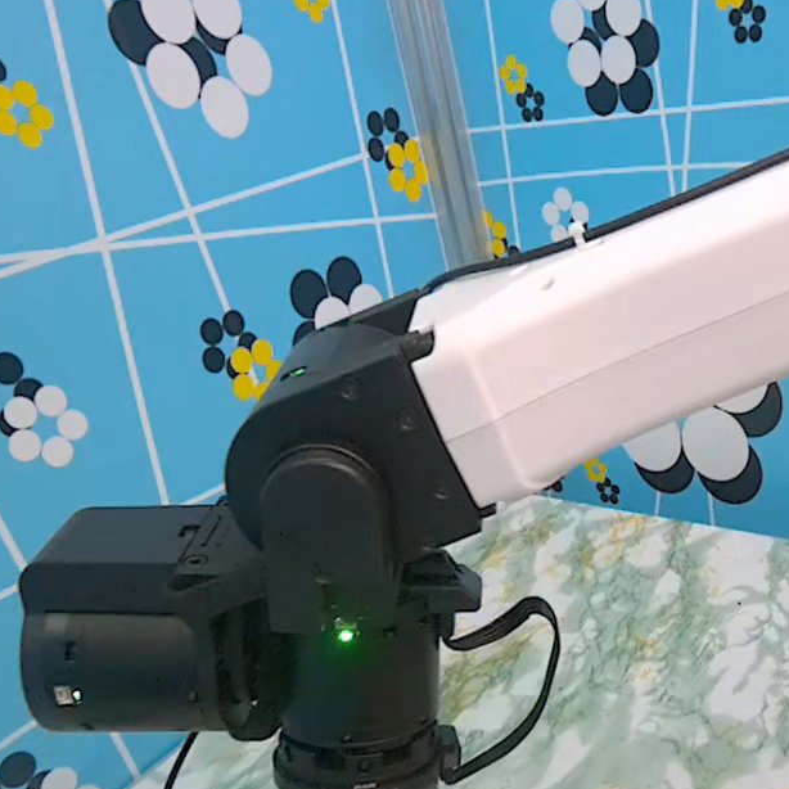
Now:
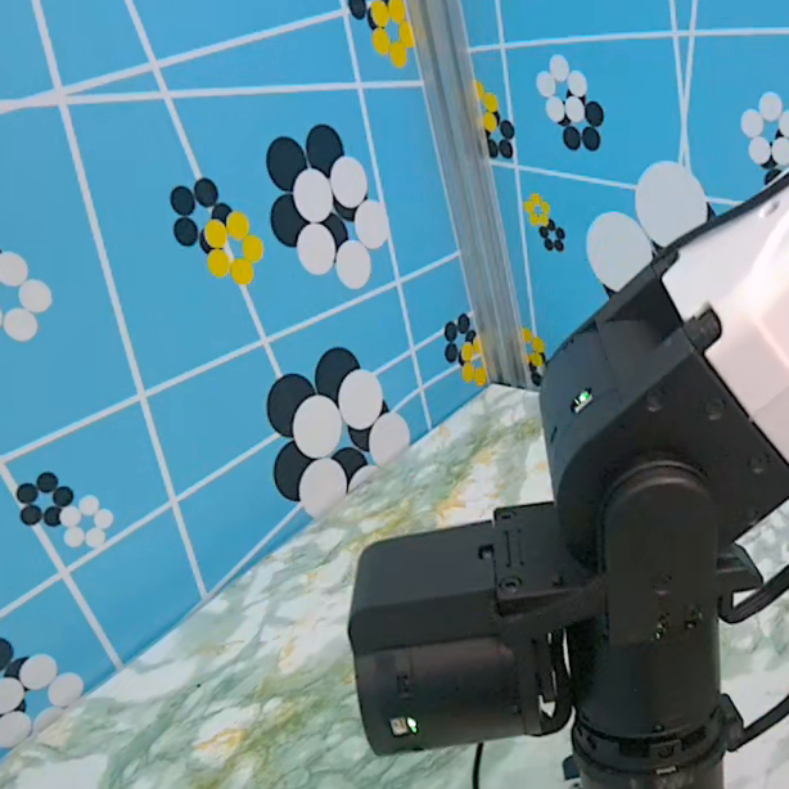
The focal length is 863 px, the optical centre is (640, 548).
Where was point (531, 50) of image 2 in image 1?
[536, 184]
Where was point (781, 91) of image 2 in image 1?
hidden
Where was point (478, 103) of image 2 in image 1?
[488, 231]
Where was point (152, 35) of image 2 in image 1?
[188, 185]
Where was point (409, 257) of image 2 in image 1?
hidden
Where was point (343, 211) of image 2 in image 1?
hidden
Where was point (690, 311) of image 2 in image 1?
moved
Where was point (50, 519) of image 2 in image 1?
hidden
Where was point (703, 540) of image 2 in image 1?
moved
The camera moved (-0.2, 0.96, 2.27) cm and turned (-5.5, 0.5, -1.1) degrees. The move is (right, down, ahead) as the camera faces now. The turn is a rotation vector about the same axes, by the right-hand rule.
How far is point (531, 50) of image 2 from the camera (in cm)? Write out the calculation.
Same point in image 1: (536, 184)
Lens distortion: small, but non-square pixels can throw off triangulation
Depth by eye ≈ 81.5 cm
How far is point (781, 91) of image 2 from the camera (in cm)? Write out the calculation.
Same point in image 1: hidden, so can't triangulate
Depth by eye ≈ 72.4 cm
